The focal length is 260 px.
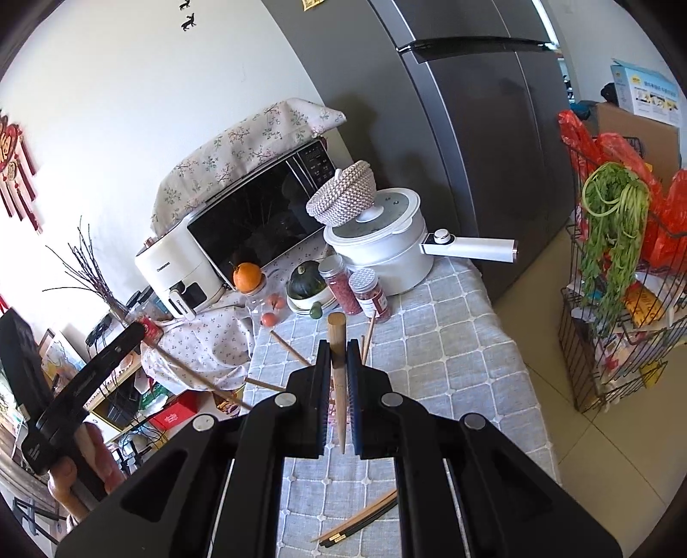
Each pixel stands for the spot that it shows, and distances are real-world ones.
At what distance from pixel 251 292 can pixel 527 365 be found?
81.6 centimetres

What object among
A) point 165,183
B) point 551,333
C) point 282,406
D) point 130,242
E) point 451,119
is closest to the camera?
point 282,406

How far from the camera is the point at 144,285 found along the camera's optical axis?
927 mm

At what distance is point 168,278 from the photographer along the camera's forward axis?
2.346 feet

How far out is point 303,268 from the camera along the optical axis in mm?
676

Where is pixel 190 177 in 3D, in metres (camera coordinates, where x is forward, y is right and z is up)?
(0.561, -0.378, 0.272)

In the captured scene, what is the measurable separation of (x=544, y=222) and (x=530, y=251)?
13.7cm

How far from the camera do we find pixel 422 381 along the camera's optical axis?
0.432 meters

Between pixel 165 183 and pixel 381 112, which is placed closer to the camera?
pixel 165 183

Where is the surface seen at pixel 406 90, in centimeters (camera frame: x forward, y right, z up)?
(47.8, 15.8, 44.9)

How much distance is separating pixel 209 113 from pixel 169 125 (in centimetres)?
16.3

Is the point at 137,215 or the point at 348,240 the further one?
the point at 137,215

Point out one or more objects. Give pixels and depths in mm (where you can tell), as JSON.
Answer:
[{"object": "wire rack", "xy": [618, 300]}, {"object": "green squash", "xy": [306, 281], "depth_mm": 662}, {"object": "white pot", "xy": [381, 249], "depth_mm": 521}, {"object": "microwave", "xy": [257, 223], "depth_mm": 709}, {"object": "thicker wooden chopstick", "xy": [337, 360], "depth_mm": 125}]

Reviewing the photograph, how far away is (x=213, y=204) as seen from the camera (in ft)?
2.081

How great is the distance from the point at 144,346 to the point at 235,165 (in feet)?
2.480

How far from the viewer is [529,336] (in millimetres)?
656

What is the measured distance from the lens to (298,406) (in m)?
0.079

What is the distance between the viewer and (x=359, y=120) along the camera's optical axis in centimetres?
75.1
